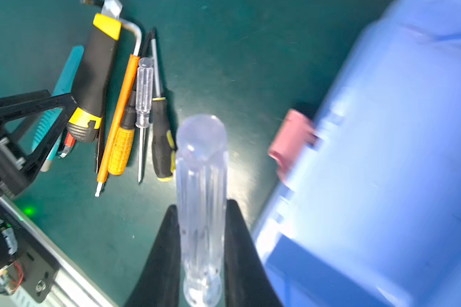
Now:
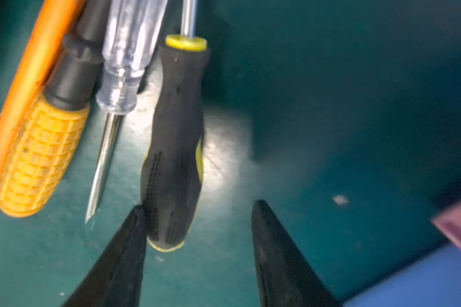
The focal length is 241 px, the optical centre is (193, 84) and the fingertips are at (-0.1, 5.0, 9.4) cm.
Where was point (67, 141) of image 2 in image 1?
[128, 140]
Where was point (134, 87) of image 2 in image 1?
[147, 117]
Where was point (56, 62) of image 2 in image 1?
[123, 114]
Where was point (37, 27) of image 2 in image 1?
[117, 105]
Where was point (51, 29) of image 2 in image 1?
[121, 105]
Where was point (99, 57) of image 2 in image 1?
[134, 110]
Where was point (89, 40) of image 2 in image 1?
[131, 105]
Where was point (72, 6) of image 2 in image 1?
[126, 97]
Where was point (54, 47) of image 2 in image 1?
[122, 110]
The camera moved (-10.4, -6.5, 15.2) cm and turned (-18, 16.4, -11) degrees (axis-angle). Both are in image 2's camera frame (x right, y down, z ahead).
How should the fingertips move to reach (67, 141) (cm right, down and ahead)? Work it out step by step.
Same point in image 1: (128, 140)
Lens distortion: small
Without the rotation = (128, 140) rotated by (18, -16.4, 11) degrees = (44, 43)
Shift in y = 43 - 141 = -98 px
Pixels from centre = 43 - 84 = -41 px
Depth = (focal length * move down - pixels from centre * move ahead) / shift = (241 * (-6.5) - (-41) * 15.2) / (-98) = (-1566.5 - (-623.2)) / (-98) = -943.3 / (-98) = 9.6 cm
Right of the camera = (x - centre x) * depth / focal length = (67 - 193) * 9.6 / 241 = -5.0 cm
Down from the camera = (y - centre y) * depth / focal length = (141 - 84) * 9.6 / 241 = 2.3 cm
From the fingertips = (right, down, depth) - fingertips = (-5.0, 2.3, 9.6) - (-0.1, 5.0, 9.4) = (-4.9, -2.7, 0.2) cm
Between the fingers? no
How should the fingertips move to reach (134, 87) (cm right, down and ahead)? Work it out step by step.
Same point in image 1: (147, 117)
Lens distortion: small
Without the rotation = (147, 117) rotated by (18, -16.4, 11) degrees = (69, 22)
Shift in x = 69 - 134 = -65 px
Pixels from centre = 69 - 193 = -124 px
Depth = (focal length * move right - pixels from centre * move ahead) / shift = (241 * (-10.4) - (-124) * 15.2) / (-65) = (-2506.4 - (-1884.8)) / (-65) = -621.6 / (-65) = 9.6 cm
Right of the camera = (x - centre x) * depth / focal length = (134 - 193) * 9.6 / 241 = -2.4 cm
Down from the camera = (y - centre y) * depth / focal length = (87 - 84) * 9.6 / 241 = 0.1 cm
From the fingertips = (right, down, depth) - fingertips = (-2.4, 0.1, 9.6) - (-0.1, 5.0, 9.4) = (-2.3, -4.9, 0.2) cm
Between the fingers? no
